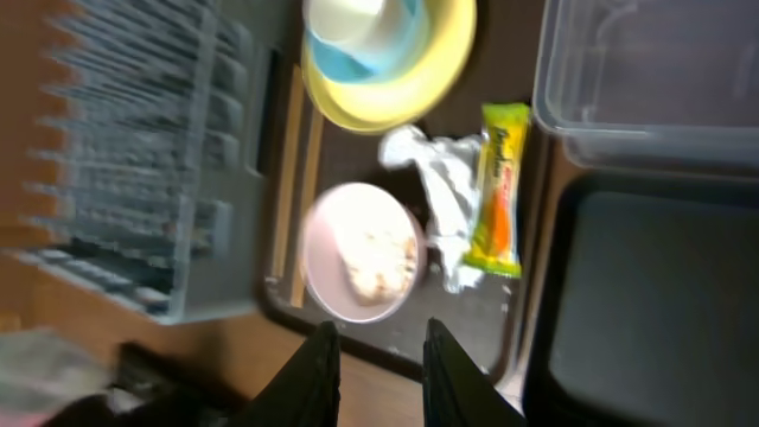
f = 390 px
I'm wondering whether the bowl is less wide than 20 centimeters.
=> Yes
Find the depth of the bowl.
=> 37.9 centimeters
